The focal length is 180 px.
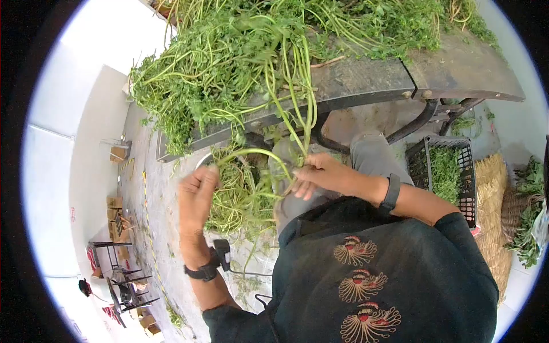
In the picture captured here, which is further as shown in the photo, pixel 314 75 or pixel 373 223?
pixel 314 75

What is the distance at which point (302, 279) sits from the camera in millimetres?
220

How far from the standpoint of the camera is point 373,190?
0.889 feet

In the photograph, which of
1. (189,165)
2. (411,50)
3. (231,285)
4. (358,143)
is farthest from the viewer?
(189,165)

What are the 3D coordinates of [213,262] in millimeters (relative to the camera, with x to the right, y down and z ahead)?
(-138, 158, 267)

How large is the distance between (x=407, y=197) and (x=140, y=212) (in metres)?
2.495

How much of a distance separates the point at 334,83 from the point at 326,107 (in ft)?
0.165

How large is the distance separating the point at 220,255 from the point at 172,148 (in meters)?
0.282

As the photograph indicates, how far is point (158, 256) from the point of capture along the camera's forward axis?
4.628ft

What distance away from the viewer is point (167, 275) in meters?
1.365

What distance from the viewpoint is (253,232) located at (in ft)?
3.592

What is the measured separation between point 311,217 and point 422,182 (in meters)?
0.732

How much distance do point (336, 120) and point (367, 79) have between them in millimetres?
852

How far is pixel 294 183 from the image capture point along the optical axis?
0.347m

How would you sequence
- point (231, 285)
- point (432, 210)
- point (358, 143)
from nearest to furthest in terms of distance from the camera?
point (432, 210), point (358, 143), point (231, 285)

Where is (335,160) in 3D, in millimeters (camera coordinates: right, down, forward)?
(76, -24, 294)

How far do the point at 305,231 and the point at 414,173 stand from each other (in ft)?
2.765

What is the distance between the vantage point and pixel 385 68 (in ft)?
0.888

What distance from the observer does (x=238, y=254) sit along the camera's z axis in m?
1.124

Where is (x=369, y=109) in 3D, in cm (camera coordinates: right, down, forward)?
(51.0, -42.8, 101.0)

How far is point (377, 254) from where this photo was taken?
0.702 ft

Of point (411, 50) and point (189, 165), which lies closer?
point (411, 50)
